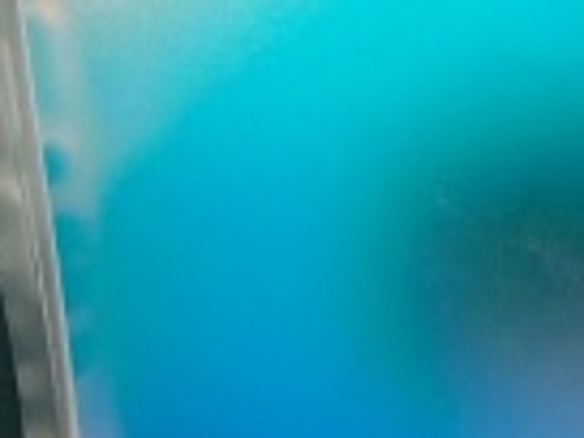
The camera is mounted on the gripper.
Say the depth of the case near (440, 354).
3.2in or so.
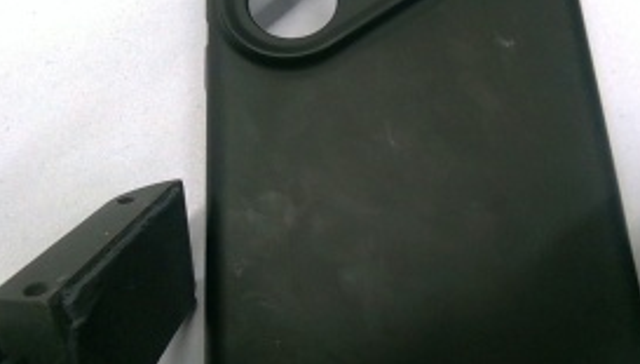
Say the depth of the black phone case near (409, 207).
3.6in or so.
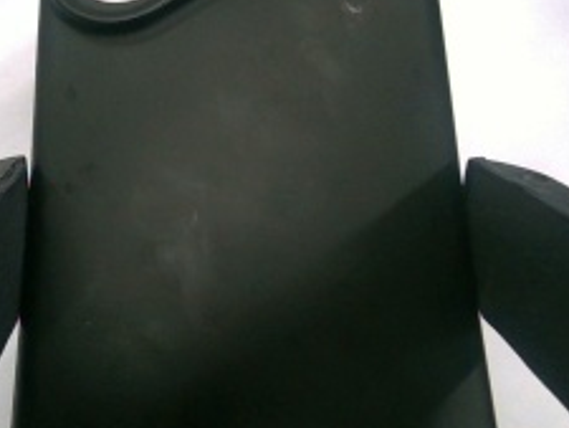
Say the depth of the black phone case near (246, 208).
3.7in or so.
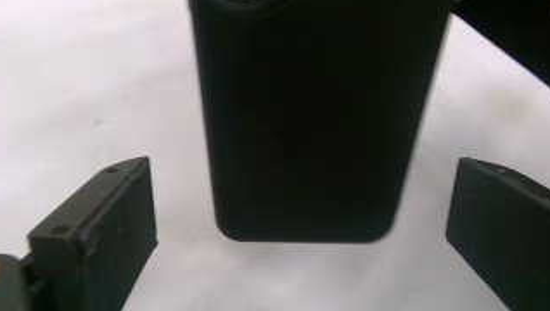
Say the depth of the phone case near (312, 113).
5.0in or so.
